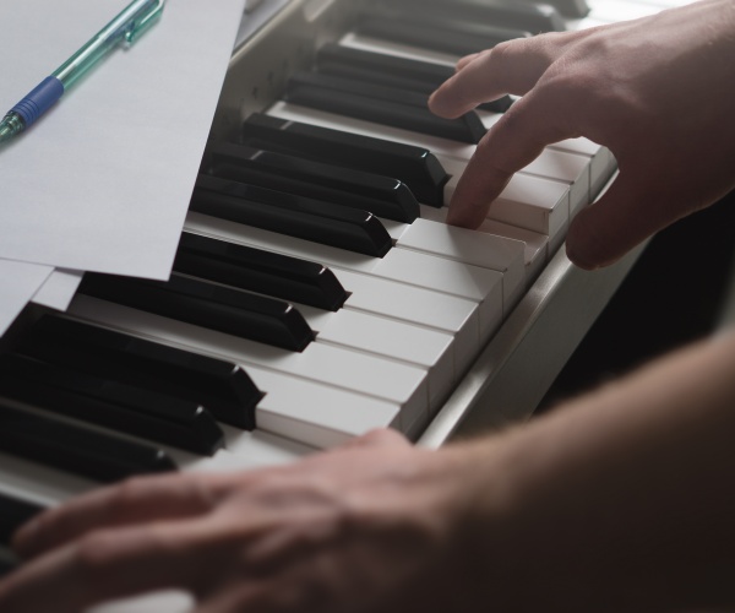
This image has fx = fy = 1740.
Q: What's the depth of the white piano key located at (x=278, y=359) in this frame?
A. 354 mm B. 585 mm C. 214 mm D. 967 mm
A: B. 585 mm
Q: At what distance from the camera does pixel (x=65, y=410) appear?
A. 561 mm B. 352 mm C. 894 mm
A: A. 561 mm
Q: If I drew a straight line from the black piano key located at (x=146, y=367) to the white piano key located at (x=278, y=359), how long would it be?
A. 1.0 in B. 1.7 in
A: B. 1.7 in
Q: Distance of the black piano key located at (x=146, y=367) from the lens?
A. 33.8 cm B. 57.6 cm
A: B. 57.6 cm
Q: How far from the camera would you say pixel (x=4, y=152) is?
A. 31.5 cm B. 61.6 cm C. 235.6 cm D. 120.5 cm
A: B. 61.6 cm
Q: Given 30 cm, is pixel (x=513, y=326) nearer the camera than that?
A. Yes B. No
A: B. No
